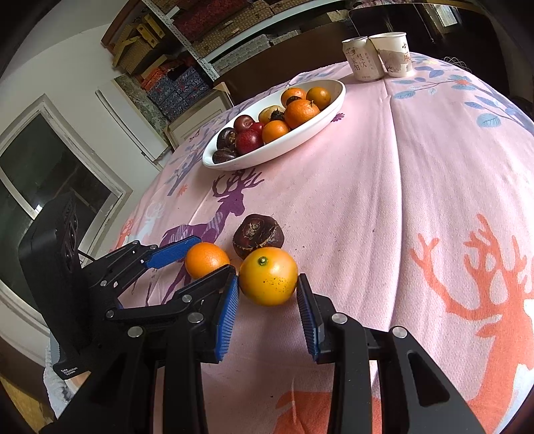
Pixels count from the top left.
[request] If the robot shifts sideways to the camera's right, does it go toward or away from the paper cup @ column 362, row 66?
A: toward B: away from
[reply] A: toward
[request] Someone ordered these by distance from the lens, farthest first: the dark brown fruit @ column 258, row 231, then the paper cup. Is that correct or wrong?
A: correct B: wrong
[reply] B: wrong
[request] If a sheet were pulled sideways across the picture so it covered the paper cup before the orange @ column 267, row 273, which side would it come from, right or left?
A: right B: left
[reply] A: right
[request] Once the picture is rotated 180 degrees, which would have the larger top-origin y pixel value, the orange @ column 267, row 273 or the paper cup?
A: the orange B: the paper cup
[reply] B: the paper cup
[request] Pulled directly away from the camera, would the paper cup lead the way ahead of the orange @ column 267, row 273?
A: yes B: no
[reply] A: yes
[request] If something moved straight from the lens to each object at the same pace, which trip, to the dark brown fruit @ column 258, row 231 or the orange @ column 267, row 273, would be quicker?
A: the dark brown fruit B: the orange
[reply] B: the orange
